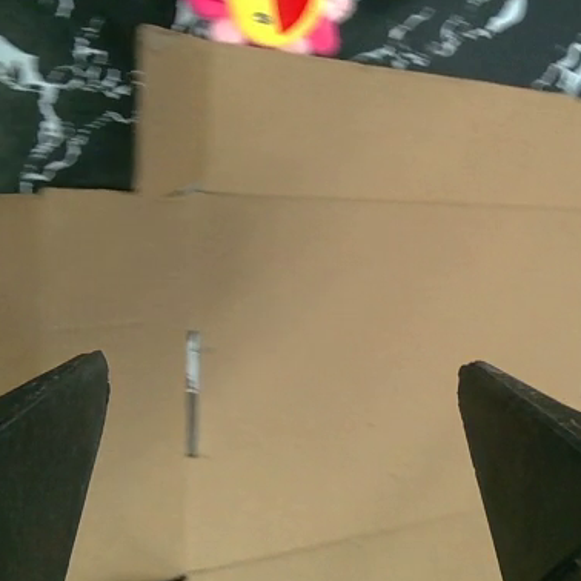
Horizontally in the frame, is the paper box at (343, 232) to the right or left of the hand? Right.
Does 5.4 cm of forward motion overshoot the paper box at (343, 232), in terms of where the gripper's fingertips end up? No.
